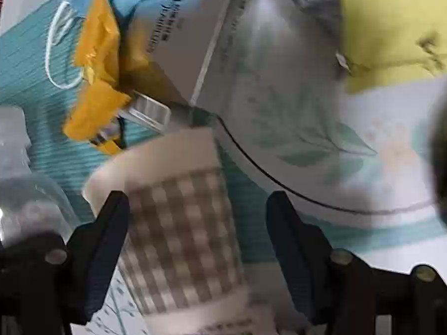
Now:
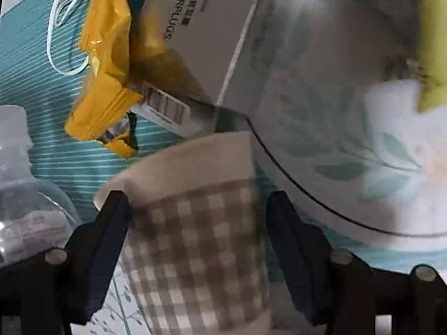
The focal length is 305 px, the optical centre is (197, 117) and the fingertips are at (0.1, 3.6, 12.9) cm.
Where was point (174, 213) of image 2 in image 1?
[150, 200]
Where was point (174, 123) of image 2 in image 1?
[157, 123]
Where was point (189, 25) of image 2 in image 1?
[168, 40]
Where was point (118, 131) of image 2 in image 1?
[109, 135]
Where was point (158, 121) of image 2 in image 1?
[143, 123]
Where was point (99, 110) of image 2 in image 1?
[94, 113]
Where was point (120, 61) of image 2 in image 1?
[111, 71]
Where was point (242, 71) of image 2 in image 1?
[212, 77]
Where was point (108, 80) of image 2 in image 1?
[102, 85]
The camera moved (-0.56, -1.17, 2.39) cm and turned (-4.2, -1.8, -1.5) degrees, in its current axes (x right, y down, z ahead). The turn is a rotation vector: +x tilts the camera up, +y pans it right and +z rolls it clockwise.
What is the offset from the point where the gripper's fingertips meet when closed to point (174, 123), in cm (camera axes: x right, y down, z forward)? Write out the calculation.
In image 1: (157, 123)
Lens distortion: small
With the camera's turn undone = (157, 123) rotated by (4.2, 1.8, 1.5) degrees = (167, 100)
Shift in y = 100 − 123 = -23 px
Pixels from centre = 100 − 117 = -17 px
Depth = (focal length × move down − pixels from centre × move ahead) ÷ shift = (305 × (-1.17) − (-17) × 2.39) ÷ (-23) = (-356.85 − (-40.63)) ÷ (-23) = -316.22 ÷ (-23) = 13.7 cm
Right of the camera = (x − centre x) × depth ÷ focal length = (174 − 197) × 13.7 ÷ 305 = -1.0 cm
Down from the camera = (y − centre y) × depth ÷ focal length = (123 − 117) × 13.7 ÷ 305 = 0.3 cm
Offset = (right, down, depth) − fingertips = (-1.0, 0.3, 13.7) − (0.1, 3.6, 12.9) = (-1.1, -3.3, 0.8) cm
Between the fingers? no
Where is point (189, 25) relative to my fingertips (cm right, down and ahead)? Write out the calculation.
In image 1: (168, 40)
Lens distortion: small
With the camera's turn undone = (168, 40) rotated by (4.2, 1.8, 1.5) degrees = (179, 15)
Shift in x = 179 − 189 = -10 px
Pixels from centre = 179 − 197 = -18 px
Depth = (focal length × move right − pixels from centre × move ahead) ÷ shift = (305 × (-0.56) − (-18) × 2.39) ÷ (-10) = (-170.8 − (-43.02)) ÷ (-10) = -127.78 ÷ (-10) = 12.8 cm
Right of the camera = (x − centre x) × depth ÷ focal length = (189 − 197) × 12.8 ÷ 305 = -0.3 cm
Down from the camera = (y − centre y) × depth ÷ focal length = (25 − 117) × 12.8 ÷ 305 = -3.9 cm
Offset = (right, down, depth) − fingertips = (-0.3, -3.9, 12.8) − (0.1, 3.6, 12.9) = (-0.4, -7.5, -0.1) cm
Between the fingers? no
